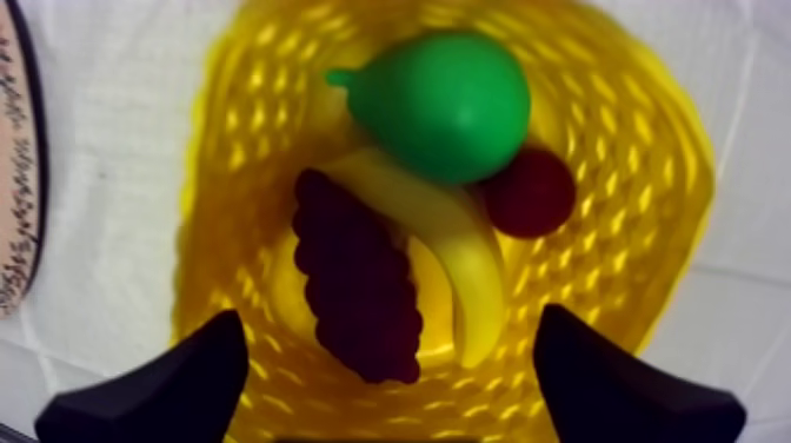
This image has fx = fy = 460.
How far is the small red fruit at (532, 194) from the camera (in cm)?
22.0
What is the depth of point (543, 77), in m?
0.20
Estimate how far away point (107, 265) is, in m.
0.24
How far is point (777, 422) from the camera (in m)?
0.36
